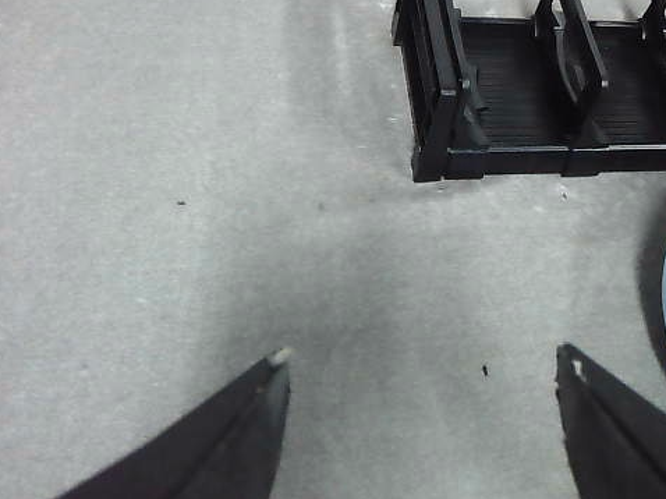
Does the end effector need a leftward or rightward shift to align with the rack located at [555, 89]?
That's right.
What forward advance puts the fingertips level with the rack located at [555, 89]? Roughly is fine.
About 31 centimetres.
